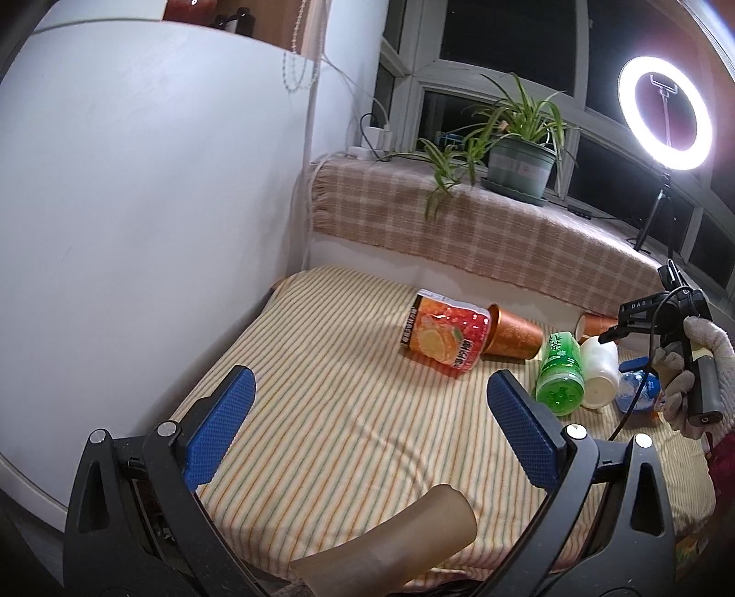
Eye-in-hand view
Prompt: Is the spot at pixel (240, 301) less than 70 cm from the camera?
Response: Yes

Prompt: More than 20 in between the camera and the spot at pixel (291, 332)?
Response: No

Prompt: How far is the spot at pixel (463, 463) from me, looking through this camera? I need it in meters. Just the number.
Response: 0.230

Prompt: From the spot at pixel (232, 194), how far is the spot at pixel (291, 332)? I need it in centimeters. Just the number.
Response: 20.8

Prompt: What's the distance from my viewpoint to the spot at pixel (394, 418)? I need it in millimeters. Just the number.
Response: 274

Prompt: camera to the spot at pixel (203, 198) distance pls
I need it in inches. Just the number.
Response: 11.4

